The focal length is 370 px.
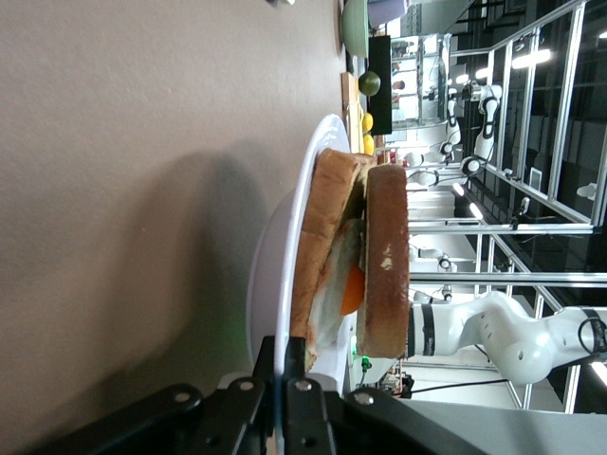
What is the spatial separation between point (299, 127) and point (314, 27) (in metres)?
0.20

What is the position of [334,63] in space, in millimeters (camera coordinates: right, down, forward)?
(55, -331, 719)

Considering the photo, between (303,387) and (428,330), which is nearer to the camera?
(303,387)

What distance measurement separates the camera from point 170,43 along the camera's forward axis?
166 millimetres

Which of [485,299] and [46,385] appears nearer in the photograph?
[46,385]

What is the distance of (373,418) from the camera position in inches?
4.01

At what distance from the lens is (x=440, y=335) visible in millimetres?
758

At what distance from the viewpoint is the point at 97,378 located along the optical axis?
0.12m

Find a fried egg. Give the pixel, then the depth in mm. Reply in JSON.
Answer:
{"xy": [346, 289], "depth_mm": 176}

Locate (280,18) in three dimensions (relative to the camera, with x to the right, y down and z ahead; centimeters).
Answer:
(-2.5, -20.2, 34.6)

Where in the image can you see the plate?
(285, 238)

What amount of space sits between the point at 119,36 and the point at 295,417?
0.14 m

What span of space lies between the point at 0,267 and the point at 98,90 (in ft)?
0.21

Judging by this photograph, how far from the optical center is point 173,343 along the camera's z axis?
162 millimetres

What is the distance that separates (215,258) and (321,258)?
0.233 ft

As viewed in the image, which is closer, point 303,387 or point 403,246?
point 303,387

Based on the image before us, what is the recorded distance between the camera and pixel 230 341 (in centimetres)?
22.0

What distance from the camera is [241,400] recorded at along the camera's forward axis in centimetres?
11.2

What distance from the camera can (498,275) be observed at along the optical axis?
58.01 inches
